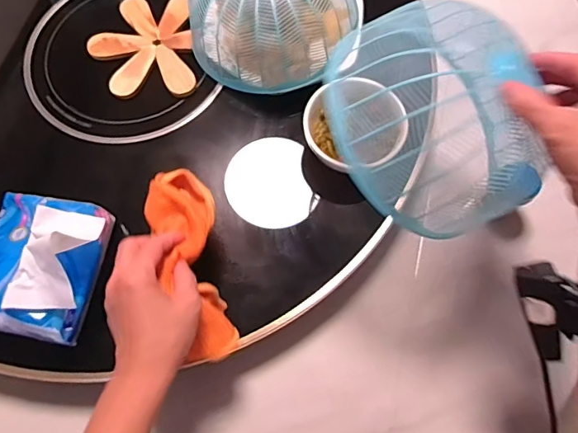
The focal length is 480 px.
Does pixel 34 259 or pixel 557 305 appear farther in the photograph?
pixel 34 259

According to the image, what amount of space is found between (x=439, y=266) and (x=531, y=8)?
0.443m

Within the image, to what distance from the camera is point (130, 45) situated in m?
0.601

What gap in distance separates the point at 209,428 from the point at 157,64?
1.411ft

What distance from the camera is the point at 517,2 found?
0.717m

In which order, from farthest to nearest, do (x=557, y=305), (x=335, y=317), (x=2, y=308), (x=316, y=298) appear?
(x=335, y=317)
(x=316, y=298)
(x=2, y=308)
(x=557, y=305)

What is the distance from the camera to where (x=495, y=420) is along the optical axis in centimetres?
53.0

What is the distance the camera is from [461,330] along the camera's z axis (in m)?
0.553

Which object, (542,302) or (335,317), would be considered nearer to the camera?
(542,302)

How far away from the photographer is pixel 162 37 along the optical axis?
1.987 feet

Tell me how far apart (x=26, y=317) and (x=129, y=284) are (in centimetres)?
14.4

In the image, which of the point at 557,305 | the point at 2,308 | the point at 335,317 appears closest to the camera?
the point at 557,305

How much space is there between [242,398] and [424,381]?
0.199 meters

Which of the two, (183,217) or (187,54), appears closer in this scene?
(183,217)

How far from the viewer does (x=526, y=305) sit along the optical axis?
0.381 metres

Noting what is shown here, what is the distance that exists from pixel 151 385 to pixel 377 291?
301 mm

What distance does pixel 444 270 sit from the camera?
564 mm

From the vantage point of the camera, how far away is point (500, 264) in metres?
0.596

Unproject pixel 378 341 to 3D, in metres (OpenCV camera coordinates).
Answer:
(0.101, 0.140, 0.568)

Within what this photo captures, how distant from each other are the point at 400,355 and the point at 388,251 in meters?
0.115

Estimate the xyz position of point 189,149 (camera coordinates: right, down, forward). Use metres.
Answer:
(-0.123, -0.083, 0.583)

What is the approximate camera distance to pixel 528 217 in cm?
61.6

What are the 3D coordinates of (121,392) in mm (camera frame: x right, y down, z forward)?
(-119, 123, 350)
